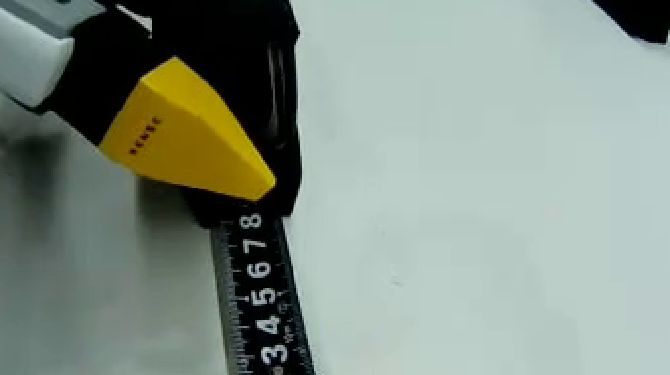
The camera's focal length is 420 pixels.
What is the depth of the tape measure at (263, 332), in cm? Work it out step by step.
True span ≈ 2.6 cm
Edges: (226, 341), (303, 323)
Span in pixels = √((303 - 226)² + (341 - 323)²) = 79 px
Distance = focal length × true span / span in pixels = 420 × 2.6 / 79 = 13.8 cm
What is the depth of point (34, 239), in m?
0.161
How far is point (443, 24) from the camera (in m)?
0.240
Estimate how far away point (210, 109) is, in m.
0.113
